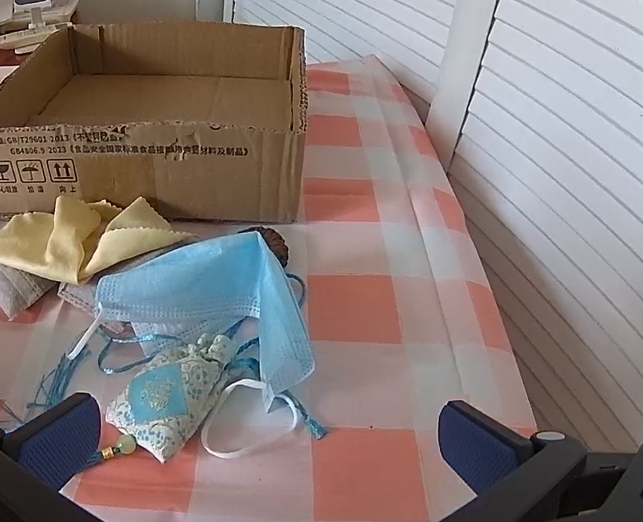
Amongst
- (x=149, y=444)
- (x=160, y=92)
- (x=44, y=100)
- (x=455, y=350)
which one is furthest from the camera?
(x=160, y=92)

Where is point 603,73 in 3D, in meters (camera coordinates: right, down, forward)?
(0.221, -0.146, 0.349)

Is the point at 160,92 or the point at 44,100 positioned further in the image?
the point at 160,92

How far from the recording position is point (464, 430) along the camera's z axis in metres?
0.118

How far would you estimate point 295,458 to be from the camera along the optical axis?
24.6cm

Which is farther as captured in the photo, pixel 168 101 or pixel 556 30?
pixel 168 101

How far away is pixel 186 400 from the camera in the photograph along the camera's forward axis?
0.799ft

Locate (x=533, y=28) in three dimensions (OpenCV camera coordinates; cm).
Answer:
(18.5, -19.9, 39.6)

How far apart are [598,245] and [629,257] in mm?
33

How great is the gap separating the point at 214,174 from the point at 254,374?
0.460 feet

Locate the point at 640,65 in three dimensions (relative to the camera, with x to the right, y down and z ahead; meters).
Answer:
(0.237, -0.144, 0.315)

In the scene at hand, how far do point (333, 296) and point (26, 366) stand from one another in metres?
0.193

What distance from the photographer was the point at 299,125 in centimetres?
33.8

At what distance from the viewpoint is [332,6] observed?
0.733m

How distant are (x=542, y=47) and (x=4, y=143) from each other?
42.6 centimetres

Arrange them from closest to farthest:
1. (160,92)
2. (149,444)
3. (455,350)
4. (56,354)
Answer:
(149,444)
(56,354)
(455,350)
(160,92)

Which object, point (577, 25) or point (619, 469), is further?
point (577, 25)

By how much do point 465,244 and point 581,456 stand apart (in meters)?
0.322

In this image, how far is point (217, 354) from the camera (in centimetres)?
26.7

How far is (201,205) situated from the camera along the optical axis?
1.176ft

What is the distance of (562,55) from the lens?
1.244 feet

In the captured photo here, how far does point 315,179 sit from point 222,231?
100mm

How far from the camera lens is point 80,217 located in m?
0.326
